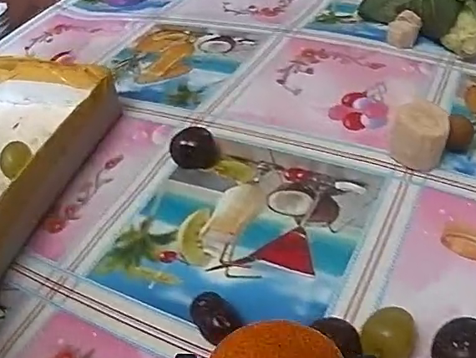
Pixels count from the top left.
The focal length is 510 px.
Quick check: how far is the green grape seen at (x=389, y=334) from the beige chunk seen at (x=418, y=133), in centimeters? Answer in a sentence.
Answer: As the crow flies, the green grape seen at (x=389, y=334) to the beige chunk seen at (x=418, y=133) is 12.1cm.
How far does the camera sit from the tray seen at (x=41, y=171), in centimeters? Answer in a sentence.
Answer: The tray seen at (x=41, y=171) lies at roughly 27.3cm from the camera.
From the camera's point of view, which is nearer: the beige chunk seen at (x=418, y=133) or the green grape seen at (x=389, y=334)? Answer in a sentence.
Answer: Of the two, the beige chunk seen at (x=418, y=133) and the green grape seen at (x=389, y=334), the one nearest the camera is the green grape.
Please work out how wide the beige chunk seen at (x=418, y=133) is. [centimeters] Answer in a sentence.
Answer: Width-wise, the beige chunk seen at (x=418, y=133) comes in at 3.4cm.
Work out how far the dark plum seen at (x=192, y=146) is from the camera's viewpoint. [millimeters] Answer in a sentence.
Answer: The range from the camera to the dark plum seen at (x=192, y=146) is 294mm.
